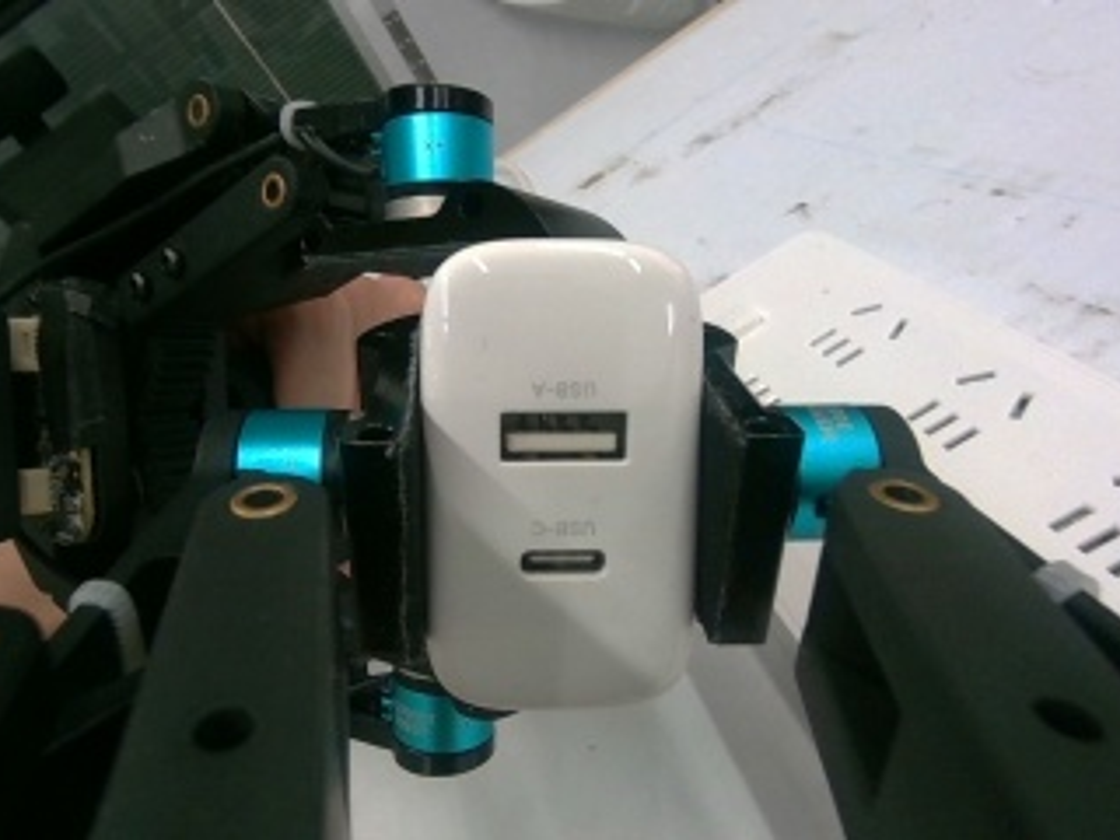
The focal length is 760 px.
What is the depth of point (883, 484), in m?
0.077
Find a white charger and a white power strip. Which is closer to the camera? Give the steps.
White charger: at (558, 362), depth ≈ 8.6 cm
White power strip: at (1079, 463), depth ≈ 15.0 cm
Depths: 8.6 < 15.0
Closer: white charger
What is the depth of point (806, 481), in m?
0.088
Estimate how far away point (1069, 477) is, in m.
0.149
